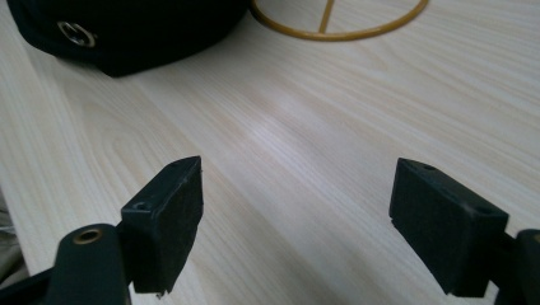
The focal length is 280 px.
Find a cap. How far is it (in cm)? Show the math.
Pixel: (127, 36)
Endpoints: (24, 38), (220, 38)
Span in pixels = 220 − 24 = 196 px
Actual span ≈ 15.0 cm
Depth = focal length × actual span / span in pixels = 280 × 15.0 / 196 = 21.4 cm
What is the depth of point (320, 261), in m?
0.128
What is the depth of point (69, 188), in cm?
16.7
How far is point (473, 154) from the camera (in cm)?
14.9
